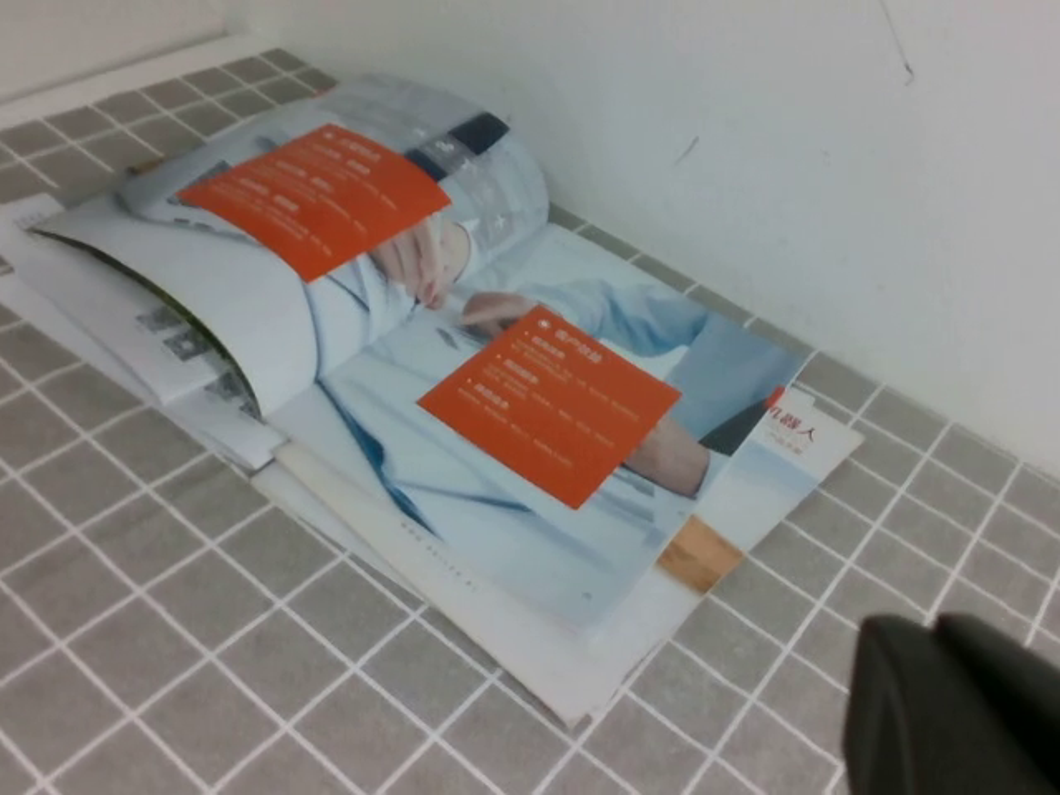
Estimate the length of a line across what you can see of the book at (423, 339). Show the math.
True size ≈ 40.2 cm
Opposite edges: (182, 158), (731, 569)
Size in pixels = √((731 - 182)² + (569 - 158)²) = 686 px
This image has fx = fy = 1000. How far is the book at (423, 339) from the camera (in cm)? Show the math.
Depth = focal length · true size / size in pixels = 1000 · 40.2 / 686 = 58.6 cm
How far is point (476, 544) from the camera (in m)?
0.488
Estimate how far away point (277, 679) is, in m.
0.421
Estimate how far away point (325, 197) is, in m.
0.592
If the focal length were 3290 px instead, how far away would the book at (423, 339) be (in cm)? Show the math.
Depth = focal length · true size / size in pixels = 3290 · 40.2 / 686 = 192.8 cm
